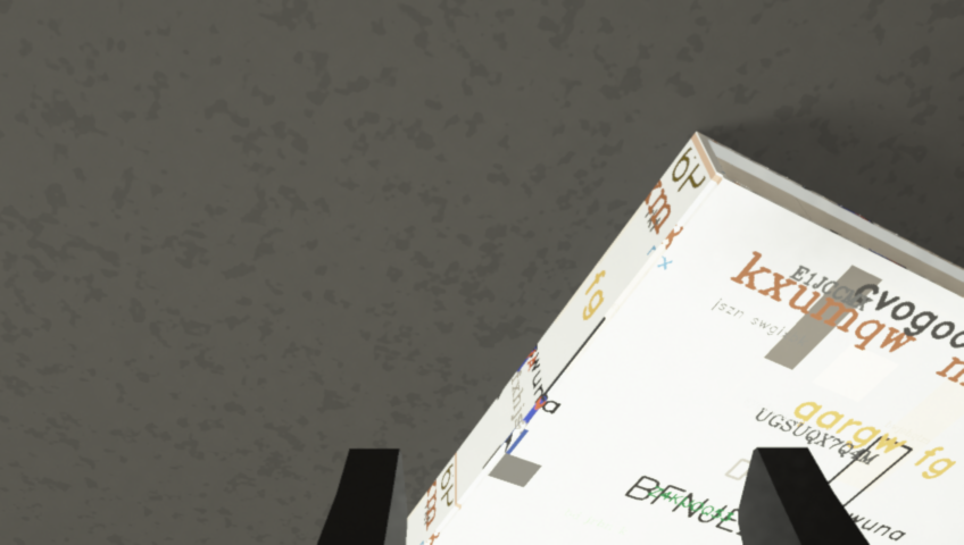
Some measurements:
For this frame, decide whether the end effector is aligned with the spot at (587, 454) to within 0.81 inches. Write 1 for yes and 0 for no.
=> 0
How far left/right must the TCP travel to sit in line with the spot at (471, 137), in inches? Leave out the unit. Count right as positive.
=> -0.6
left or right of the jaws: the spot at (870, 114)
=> right
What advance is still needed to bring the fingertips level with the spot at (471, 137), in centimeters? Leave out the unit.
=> 5.7
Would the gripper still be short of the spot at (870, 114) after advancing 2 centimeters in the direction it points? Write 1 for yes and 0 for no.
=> 1
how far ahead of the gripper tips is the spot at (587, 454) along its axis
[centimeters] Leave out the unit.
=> 4.2
